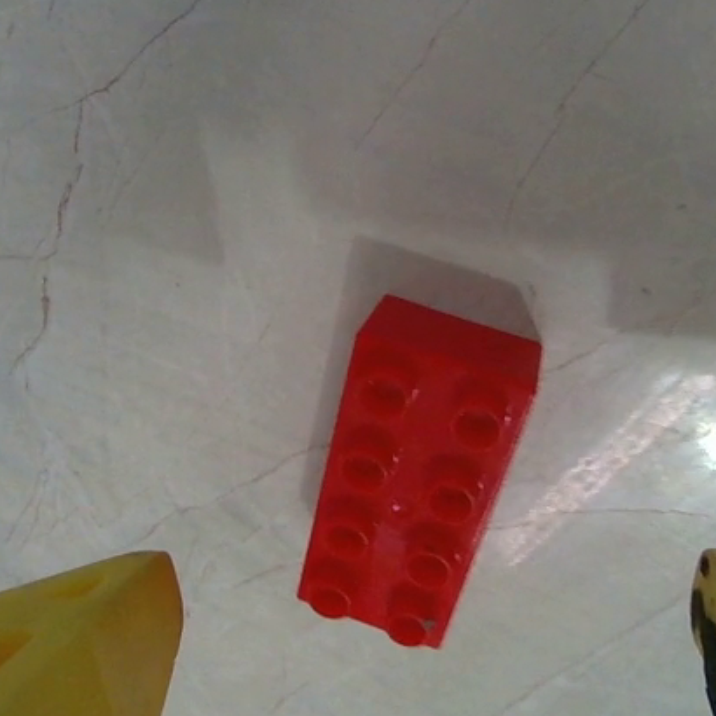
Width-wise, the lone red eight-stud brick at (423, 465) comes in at thirty-one millimetres.
